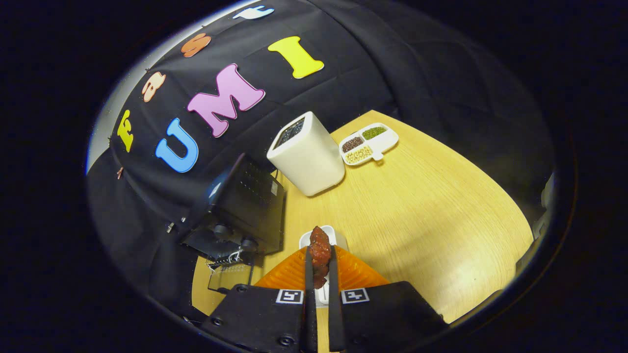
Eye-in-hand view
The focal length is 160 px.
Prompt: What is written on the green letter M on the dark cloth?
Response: The letter M is pink or light purple, not green, and no writing is visible on it.

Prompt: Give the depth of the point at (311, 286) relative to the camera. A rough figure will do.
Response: About 7 cm

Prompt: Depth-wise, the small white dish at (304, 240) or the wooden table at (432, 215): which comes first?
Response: The wooden table

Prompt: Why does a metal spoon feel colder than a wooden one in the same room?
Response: Metal conducts heat away from your hand faster than wood does.

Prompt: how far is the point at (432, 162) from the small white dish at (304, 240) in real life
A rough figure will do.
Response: About 29 cm

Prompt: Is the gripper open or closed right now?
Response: Mostly closed, around a reddish-brown item.

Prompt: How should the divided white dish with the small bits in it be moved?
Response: Keep it level and move slowly.

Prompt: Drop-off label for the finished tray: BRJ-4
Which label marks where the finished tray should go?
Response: The finished tray should go to BRJ-4.

